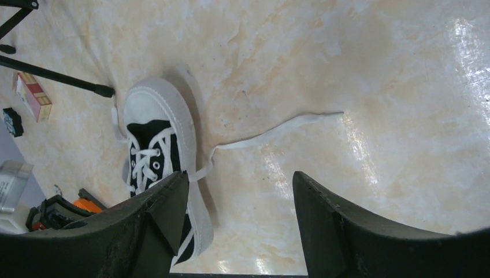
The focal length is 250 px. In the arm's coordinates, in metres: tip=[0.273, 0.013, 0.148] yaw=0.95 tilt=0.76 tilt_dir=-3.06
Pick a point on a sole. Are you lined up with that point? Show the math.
Sole: at (153, 85)
Spot straight below the gripper: (308, 125)
Gap right in the picture ≈ -0.166 m
Gap up in the picture ≈ 0.036 m
Picture right, in the arm's axes = (cos(yaw), sin(yaw)) = (cos(0.95), sin(0.95)) = (0.582, 0.813)
Picture up, in the arm's axes = (-sin(yaw), cos(yaw)) = (-0.813, 0.582)
Move = gap right × picture right + gap up × picture up = -0.166 × (0.582, 0.813) + 0.036 × (-0.813, 0.582) = (-0.126, -0.114) m
New position = tip + move = (0.273, 0.013) + (-0.126, -0.114) = (0.147, -0.101) m
Length of the move = √((-0.126)² + (-0.114)²) = 0.170 m
Lined up (within 0.02 m)? 0.170 ≥ 0.02, so no
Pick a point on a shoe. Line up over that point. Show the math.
Shoe: at (159, 124)
Spot straight below the gripper: (308, 125)
Gap right in the picture ≈ -0.156 m
Gap up in the picture ≈ -0.007 m
Picture right, in the arm's axes = (cos(yaw), sin(yaw)) = (cos(0.95), sin(0.95)) = (0.582, 0.813)
Picture up, in the arm's axes = (-sin(yaw), cos(yaw)) = (-0.813, 0.582)
Move = gap right × picture right + gap up × picture up = -0.156 × (0.582, 0.813) + (-0.007) × (-0.813, 0.582) = (-0.085, -0.131) m
New position = tip + move = (0.273, 0.013) + (-0.085, -0.131) = (0.188, -0.118) m
Length of the move = √((-0.085)² + (-0.131)²) = 0.156 m
Lined up before moving (within 0.02 m)? 0.156 ≥ 0.02, so no
